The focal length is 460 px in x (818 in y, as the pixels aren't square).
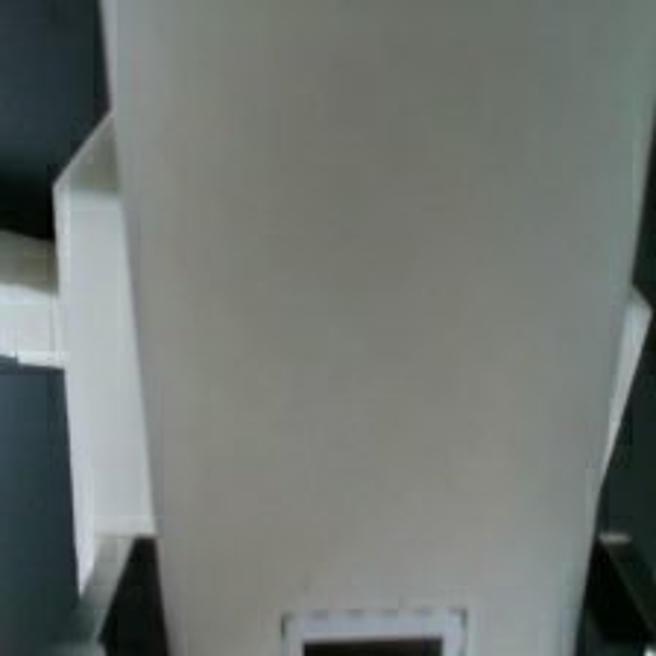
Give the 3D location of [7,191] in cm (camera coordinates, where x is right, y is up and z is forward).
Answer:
(-15.2, 3.4, 21.6)

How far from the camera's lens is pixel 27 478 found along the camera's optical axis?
0.249m

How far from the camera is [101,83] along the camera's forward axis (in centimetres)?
20.7

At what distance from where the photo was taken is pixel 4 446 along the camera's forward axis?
24.3cm

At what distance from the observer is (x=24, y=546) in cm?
26.0

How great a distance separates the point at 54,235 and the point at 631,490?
0.338m

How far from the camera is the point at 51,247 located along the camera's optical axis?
0.714ft

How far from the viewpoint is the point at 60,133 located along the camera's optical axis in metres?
0.211

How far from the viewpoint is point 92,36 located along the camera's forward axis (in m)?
0.202

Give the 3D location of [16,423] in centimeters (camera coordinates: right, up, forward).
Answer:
(-16.4, -2.9, 24.0)

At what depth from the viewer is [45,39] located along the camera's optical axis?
0.201 m

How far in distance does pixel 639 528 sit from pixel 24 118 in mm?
371

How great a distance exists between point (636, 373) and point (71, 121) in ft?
1.008

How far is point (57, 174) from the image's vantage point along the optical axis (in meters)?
0.216

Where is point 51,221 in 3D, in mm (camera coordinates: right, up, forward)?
(-134, 27, 221)

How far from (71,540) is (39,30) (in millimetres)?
155
